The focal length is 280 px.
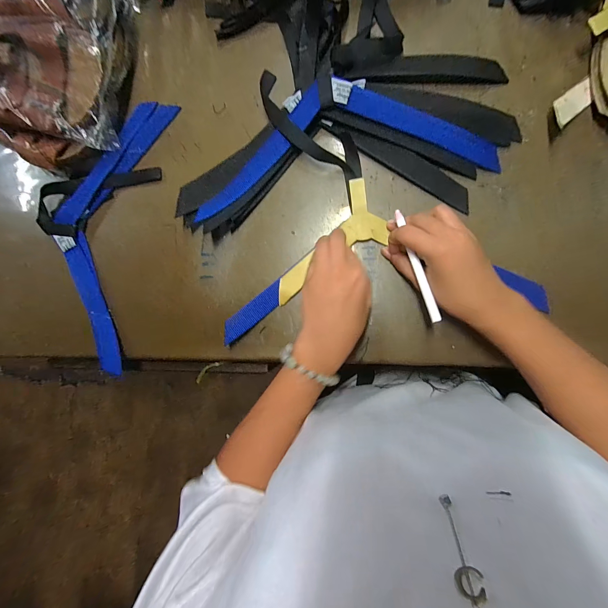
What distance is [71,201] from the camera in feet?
1.277

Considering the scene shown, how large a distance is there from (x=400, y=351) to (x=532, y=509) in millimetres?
181

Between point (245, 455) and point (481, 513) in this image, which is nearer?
point (481, 513)

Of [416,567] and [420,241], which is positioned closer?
[416,567]

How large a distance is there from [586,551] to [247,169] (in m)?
0.422

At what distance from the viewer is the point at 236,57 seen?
0.374m

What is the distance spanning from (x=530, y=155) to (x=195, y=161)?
1.316 ft

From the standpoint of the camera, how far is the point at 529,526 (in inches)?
6.18

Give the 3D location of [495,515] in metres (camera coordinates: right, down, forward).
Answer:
(0.110, 0.122, 0.164)

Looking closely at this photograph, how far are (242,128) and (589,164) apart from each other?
403 millimetres

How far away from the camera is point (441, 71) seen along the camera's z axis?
338mm

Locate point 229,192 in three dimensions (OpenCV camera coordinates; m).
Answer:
(-0.093, -0.140, 0.357)

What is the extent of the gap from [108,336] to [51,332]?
24.7 centimetres

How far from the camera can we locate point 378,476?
7.43 inches

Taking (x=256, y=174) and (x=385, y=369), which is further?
(x=385, y=369)

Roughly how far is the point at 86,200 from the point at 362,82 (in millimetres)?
388

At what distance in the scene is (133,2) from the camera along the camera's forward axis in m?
0.389

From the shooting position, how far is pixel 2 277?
43.7cm

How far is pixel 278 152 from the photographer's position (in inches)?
13.79

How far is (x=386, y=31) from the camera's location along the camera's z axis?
13.55 inches

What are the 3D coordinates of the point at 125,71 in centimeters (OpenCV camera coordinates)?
(-23.7, -30.9, 37.8)

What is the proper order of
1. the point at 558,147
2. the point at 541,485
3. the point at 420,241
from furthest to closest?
the point at 558,147 → the point at 420,241 → the point at 541,485

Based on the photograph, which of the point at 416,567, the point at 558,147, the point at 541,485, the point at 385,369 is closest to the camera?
the point at 416,567
